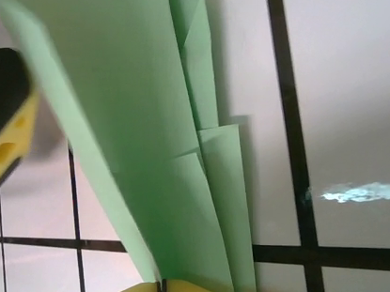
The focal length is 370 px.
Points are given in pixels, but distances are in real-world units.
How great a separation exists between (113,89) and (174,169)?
0.029m

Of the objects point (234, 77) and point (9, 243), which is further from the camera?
point (9, 243)

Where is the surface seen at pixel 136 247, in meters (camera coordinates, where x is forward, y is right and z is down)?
(0.105, -0.017, 0.029)

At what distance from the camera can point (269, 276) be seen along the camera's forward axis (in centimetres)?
8.5

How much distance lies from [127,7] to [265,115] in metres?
0.050

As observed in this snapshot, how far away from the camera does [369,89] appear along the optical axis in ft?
0.235

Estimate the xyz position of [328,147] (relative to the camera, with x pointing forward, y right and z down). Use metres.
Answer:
(0.077, 0.026, 0.000)

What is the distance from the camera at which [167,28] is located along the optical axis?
0.099 metres

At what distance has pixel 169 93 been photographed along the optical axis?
9.8 centimetres

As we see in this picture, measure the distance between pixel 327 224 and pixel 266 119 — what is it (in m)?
0.026

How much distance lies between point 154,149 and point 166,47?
1.07 inches

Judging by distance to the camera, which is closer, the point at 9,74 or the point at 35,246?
the point at 9,74

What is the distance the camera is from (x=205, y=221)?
9.2cm

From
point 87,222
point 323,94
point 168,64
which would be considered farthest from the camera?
point 87,222

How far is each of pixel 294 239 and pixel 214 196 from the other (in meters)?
0.022

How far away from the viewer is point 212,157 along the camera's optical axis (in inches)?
3.66

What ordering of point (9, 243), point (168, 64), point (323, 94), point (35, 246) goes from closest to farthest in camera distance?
point (323, 94), point (168, 64), point (35, 246), point (9, 243)

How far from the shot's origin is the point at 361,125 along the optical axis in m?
0.072

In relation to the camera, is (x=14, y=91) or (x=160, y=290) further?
(x=14, y=91)

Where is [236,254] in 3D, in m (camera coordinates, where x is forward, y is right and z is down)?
(0.089, 0.010, 0.026)

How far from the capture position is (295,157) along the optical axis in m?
0.081

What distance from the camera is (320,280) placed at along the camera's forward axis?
77 millimetres

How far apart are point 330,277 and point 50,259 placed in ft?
0.439
